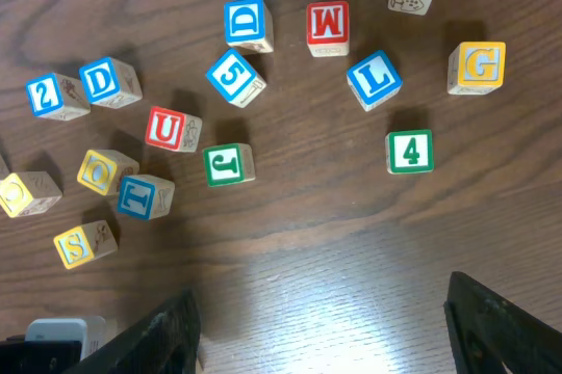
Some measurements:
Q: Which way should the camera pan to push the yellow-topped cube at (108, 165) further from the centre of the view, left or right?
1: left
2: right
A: 2
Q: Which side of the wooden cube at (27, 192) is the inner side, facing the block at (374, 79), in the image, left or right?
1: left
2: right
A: 2
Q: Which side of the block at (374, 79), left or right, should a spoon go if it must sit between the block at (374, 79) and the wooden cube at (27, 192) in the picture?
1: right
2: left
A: 2
